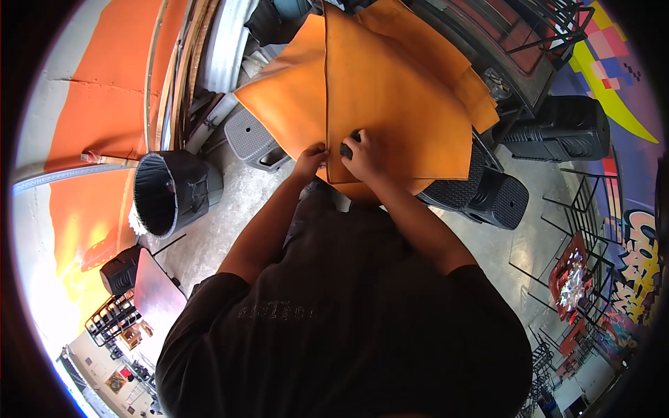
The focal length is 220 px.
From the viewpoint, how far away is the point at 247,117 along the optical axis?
3.174 feet

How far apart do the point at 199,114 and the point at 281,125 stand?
132.6cm

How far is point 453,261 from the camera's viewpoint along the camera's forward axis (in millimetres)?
362

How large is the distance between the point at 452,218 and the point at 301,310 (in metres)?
1.67

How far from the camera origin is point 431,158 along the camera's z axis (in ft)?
2.11

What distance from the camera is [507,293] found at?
63.54 inches

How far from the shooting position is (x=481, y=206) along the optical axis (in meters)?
1.02

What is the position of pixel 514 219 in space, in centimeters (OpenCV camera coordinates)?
(97.1, 7.3, 92.8)

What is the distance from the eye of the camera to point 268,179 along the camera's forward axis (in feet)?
5.09

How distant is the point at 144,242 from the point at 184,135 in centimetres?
168.7

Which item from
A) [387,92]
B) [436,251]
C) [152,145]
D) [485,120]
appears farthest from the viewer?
[152,145]

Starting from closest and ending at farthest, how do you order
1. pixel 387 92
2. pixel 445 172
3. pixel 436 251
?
pixel 436 251
pixel 387 92
pixel 445 172

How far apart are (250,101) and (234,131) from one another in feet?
1.54

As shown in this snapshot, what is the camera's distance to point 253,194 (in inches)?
61.98

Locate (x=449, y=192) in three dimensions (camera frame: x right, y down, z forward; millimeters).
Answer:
(383, -52, 708)

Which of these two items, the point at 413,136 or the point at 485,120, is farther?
the point at 485,120

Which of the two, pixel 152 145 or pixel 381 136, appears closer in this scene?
pixel 381 136

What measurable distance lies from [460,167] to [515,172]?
127.9 cm

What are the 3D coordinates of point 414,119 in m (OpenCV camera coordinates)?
(0.215, -0.263, 0.586)

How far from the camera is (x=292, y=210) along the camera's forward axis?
52.5 cm

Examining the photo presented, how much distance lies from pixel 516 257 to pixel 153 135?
340.5 centimetres

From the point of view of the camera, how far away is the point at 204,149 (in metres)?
1.46

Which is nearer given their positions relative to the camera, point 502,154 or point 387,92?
point 387,92
